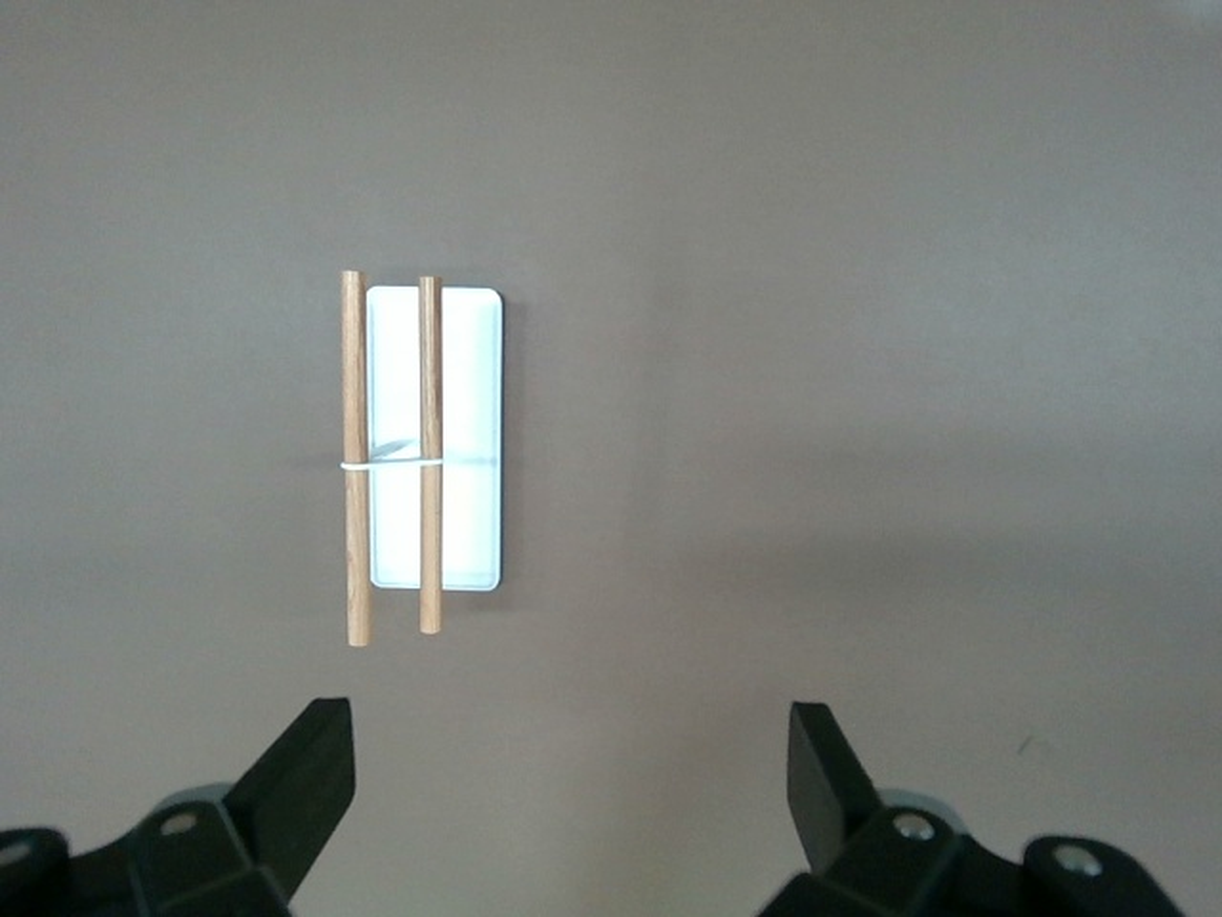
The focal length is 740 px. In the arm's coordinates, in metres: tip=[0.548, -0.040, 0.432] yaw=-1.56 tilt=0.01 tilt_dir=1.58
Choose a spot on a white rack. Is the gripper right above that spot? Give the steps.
White rack: pixel (466, 442)
Going straight down, the gripper lands at: (612, 495)
Error right in the picture ≈ -0.117 m
Error up in the picture ≈ 0.046 m
Picture right, in the arm's axes = (cos(yaw), sin(yaw)) = (cos(-1.56), sin(-1.56)) = (0.011, -1.000)
Picture up, in the arm's axes = (-sin(yaw), cos(yaw)) = (1.000, 0.011)
Move = error right × picture right + error up × picture up = -0.117 × (0.011, -1.000) + 0.046 × (1.000, 0.011) = (0.045, 0.118) m
New position = tip + move = (0.548, -0.040) + (0.045, 0.118) = (0.593, 0.078) m
Distance to move = √(0.045² + 0.118²) = 0.126 m
Lined up (within 0.02 m)? 0.126 ≥ 0.02, so no
